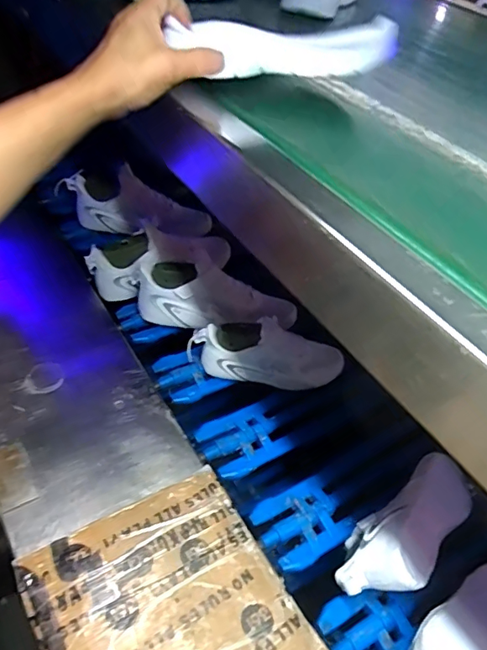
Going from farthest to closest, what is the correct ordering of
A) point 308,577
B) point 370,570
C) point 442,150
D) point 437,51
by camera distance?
1. point 437,51
2. point 308,577
3. point 370,570
4. point 442,150

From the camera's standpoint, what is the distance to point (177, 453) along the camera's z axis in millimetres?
647

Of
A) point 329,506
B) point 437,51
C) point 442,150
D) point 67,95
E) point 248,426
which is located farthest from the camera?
point 437,51

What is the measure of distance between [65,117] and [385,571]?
0.546m

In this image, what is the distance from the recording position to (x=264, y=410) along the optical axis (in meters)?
0.752

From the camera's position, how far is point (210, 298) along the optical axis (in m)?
0.820

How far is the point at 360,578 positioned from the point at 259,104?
0.530 meters

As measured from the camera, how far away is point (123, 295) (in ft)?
2.915

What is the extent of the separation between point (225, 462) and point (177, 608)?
0.677ft

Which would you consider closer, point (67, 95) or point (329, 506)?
point (67, 95)

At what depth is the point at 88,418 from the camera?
66.7 centimetres

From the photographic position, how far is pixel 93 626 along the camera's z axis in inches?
19.15

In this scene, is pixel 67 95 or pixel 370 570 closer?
pixel 67 95

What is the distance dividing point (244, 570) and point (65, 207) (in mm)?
799

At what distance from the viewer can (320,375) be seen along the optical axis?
77.0 centimetres

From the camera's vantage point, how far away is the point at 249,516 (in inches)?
24.40

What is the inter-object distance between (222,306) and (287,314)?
0.111 m

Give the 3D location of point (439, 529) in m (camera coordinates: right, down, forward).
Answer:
(0.231, 0.242, 0.582)

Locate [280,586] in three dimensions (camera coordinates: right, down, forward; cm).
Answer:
(4.1, 28.6, 53.4)

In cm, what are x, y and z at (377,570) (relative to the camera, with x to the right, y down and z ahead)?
(14.3, 26.2, 52.3)

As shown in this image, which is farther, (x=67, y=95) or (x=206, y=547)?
(x=206, y=547)

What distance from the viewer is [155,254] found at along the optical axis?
0.875m

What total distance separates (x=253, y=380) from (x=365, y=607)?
1.113 ft
